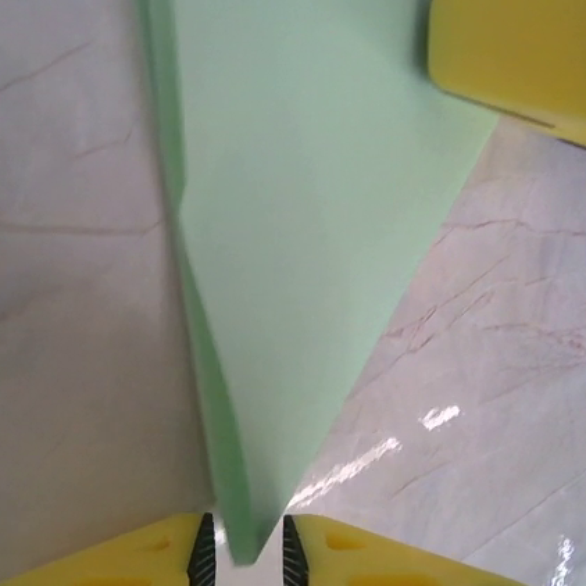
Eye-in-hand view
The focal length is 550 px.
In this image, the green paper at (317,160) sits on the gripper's right.
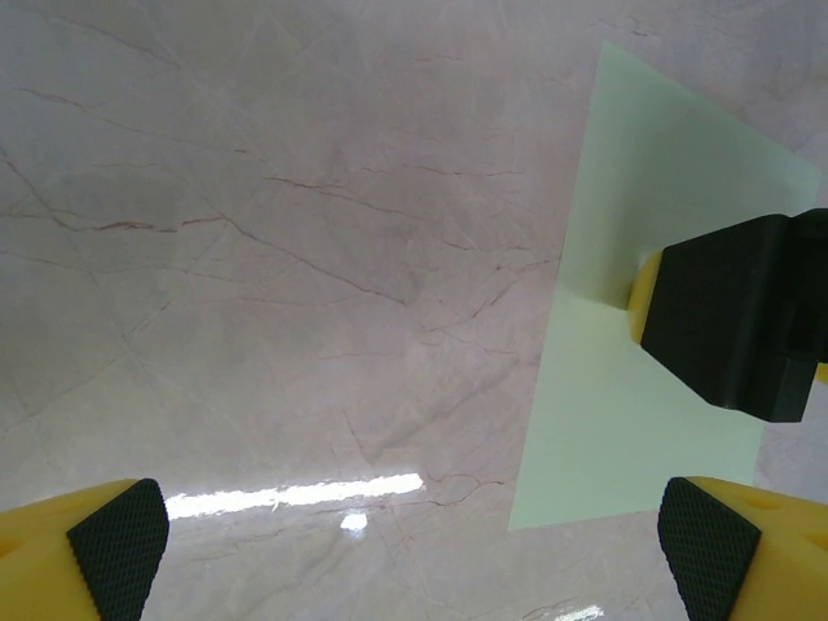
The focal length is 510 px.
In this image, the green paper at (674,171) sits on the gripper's right.
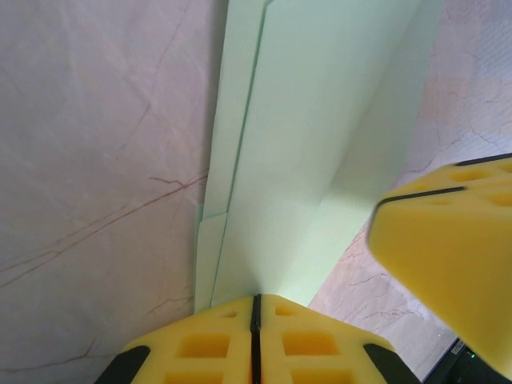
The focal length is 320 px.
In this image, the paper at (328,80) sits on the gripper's right.
